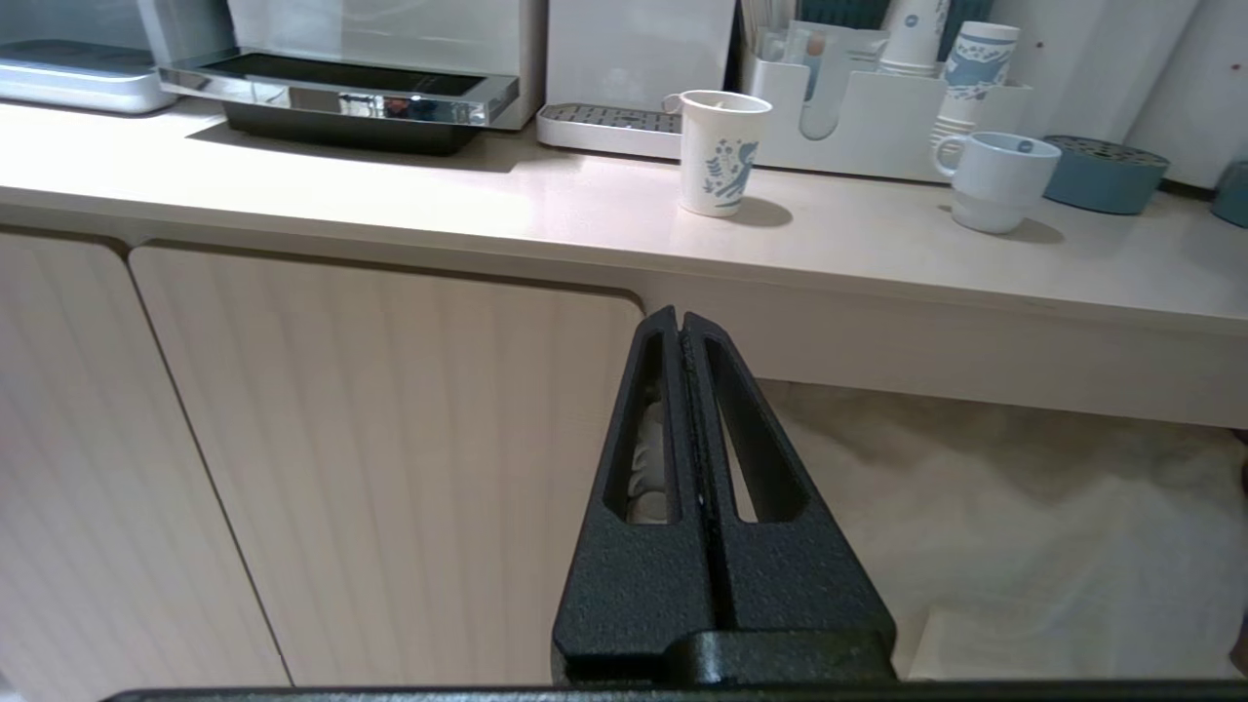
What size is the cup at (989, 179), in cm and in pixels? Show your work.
Actual size ~ 9.3 cm
Edges: (935, 166), (1042, 193)
Size in pixels = sqrt((1042 - 935)**2 + (193 - 166)**2) = 110 px
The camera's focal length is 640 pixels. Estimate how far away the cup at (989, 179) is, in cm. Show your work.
Distance from the camera = focal length * actual size / size in pixels = 640 * 9.3 / 110 = 54.1 cm
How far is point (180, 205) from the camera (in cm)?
46.9
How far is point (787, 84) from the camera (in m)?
0.623
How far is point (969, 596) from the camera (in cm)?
77.9
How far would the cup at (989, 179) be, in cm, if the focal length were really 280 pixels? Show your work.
Distance from the camera = focal length * actual size / size in pixels = 280 * 9.3 / 110 = 23.7 cm
